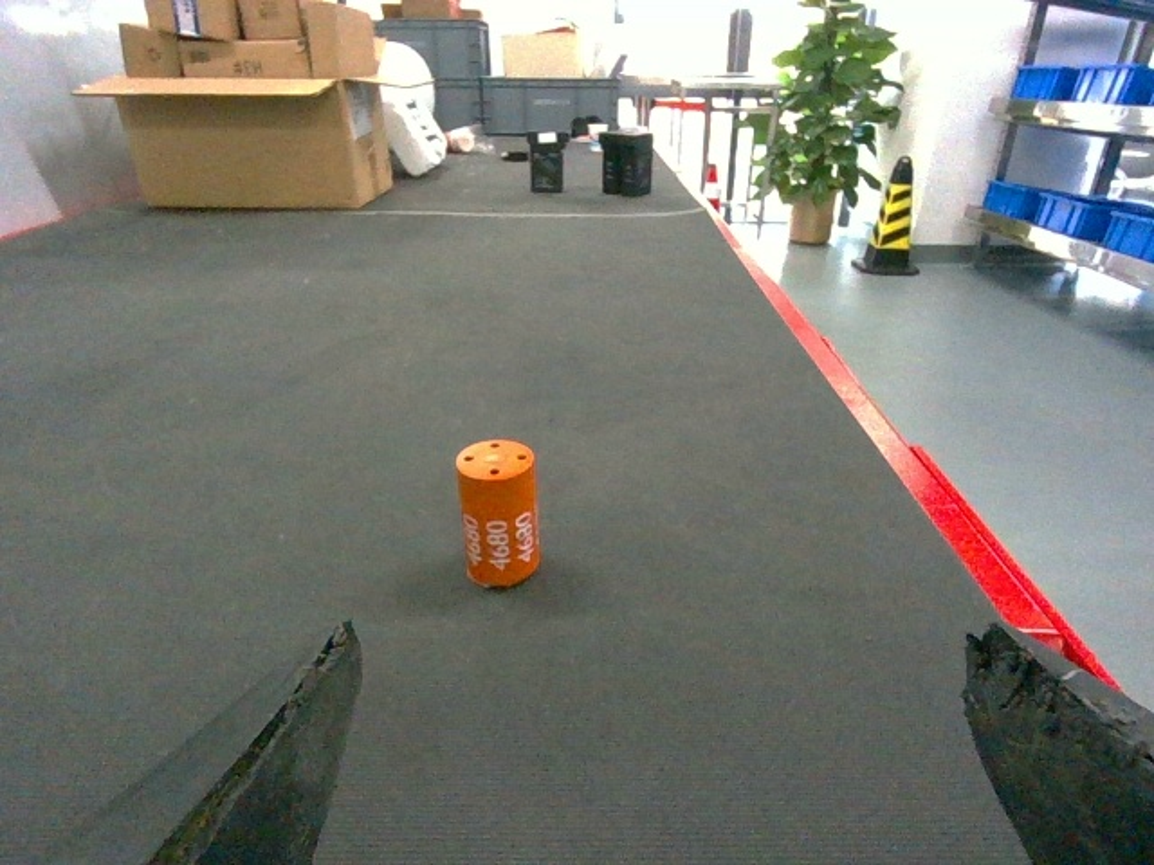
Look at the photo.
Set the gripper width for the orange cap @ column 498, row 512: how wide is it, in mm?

43 mm

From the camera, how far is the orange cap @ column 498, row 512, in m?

0.399 m

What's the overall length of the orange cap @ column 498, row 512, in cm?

8.7 cm

